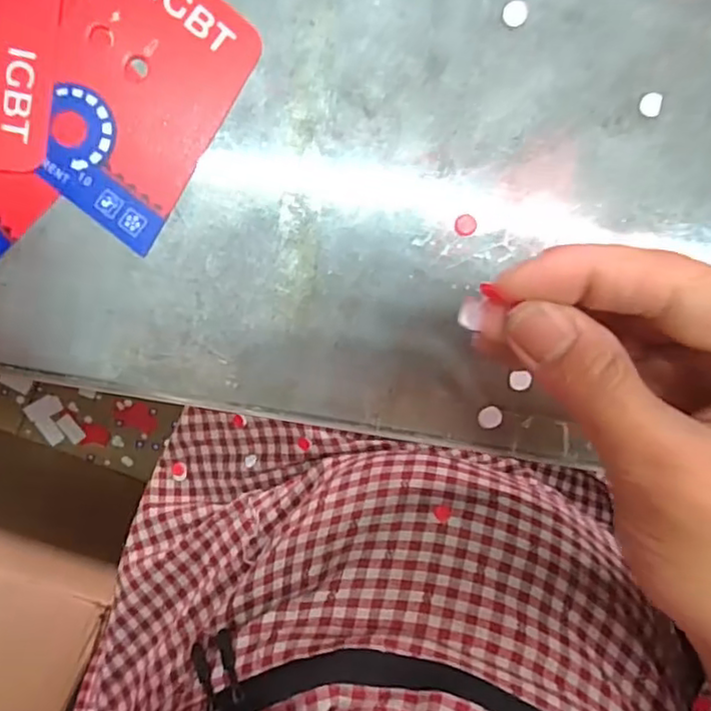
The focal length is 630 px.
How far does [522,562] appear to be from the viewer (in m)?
0.291

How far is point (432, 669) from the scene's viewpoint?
0.257 meters

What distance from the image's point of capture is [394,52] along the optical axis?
22.5cm

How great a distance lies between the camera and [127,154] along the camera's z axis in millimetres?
225

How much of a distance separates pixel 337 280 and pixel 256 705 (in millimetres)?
177

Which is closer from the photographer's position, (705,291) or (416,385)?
(705,291)

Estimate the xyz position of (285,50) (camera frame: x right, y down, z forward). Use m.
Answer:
(-0.024, -0.107, 0.224)

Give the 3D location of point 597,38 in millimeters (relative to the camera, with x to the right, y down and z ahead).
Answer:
(87, -114, 226)

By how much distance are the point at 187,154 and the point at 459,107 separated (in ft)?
0.324

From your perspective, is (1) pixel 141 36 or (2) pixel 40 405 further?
(2) pixel 40 405

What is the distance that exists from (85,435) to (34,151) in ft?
2.805

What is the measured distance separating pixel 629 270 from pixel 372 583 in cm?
19.7

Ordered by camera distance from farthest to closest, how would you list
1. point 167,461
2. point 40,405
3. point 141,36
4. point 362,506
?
point 40,405 > point 167,461 > point 362,506 > point 141,36

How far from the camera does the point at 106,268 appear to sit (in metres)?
0.229

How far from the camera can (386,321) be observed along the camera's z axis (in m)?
0.236

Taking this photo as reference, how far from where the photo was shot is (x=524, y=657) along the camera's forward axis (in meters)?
0.273

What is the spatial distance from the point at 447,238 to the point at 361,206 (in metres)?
0.034

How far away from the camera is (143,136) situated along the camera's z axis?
225 mm

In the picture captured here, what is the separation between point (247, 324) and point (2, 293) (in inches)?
3.43

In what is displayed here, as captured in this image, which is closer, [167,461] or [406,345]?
[406,345]

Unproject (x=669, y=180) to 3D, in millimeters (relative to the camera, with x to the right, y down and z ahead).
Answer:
(118, -66, 233)

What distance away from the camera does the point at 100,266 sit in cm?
22.9

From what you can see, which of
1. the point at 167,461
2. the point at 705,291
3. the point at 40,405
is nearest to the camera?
the point at 705,291
